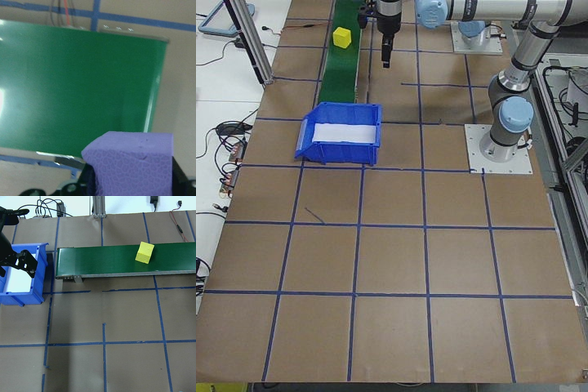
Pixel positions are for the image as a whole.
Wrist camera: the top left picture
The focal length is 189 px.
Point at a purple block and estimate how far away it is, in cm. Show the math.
Location: (131, 163)
Edges: (87, 163), (175, 163)
Span in pixels = 175 - 87 = 88 px
True span ≈ 6.4 cm
Distance from the camera = focal length · true span / span in pixels = 189 · 6.4 / 88 = 13.7 cm
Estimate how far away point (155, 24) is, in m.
0.277
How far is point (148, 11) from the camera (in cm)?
27.5
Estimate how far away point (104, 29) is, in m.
0.278
